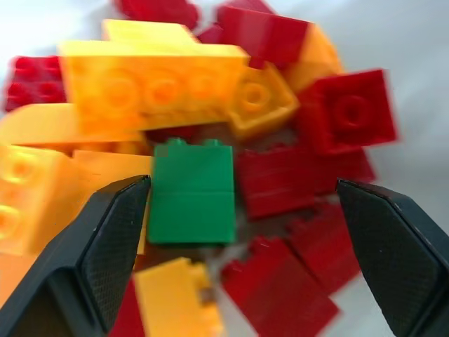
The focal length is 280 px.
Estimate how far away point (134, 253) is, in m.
0.083
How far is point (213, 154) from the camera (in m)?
0.108
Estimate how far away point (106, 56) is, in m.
0.085
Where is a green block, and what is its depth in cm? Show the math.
Location: (192, 205)
Opposite edges: (191, 145), (191, 242)
Size in pixels = 242 − 145 = 97 px
Actual size ≈ 3.7 cm
Depth = focal length × actual size ÷ size in pixels = 280 × 3.7 ÷ 97 = 10.7 cm
